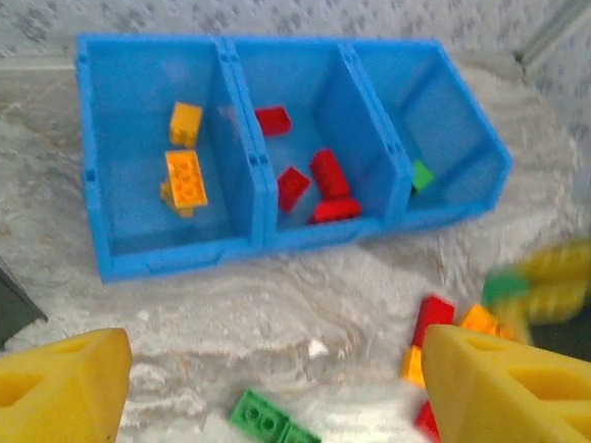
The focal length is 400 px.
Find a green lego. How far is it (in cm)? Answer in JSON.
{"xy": [503, 284], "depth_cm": 28.0}
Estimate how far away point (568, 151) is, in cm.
67.9
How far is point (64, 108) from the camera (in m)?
0.488
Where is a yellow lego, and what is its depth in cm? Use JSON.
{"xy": [186, 118], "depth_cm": 47.8}
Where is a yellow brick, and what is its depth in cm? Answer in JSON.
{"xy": [410, 371], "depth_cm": 41.0}
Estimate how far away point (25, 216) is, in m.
0.413
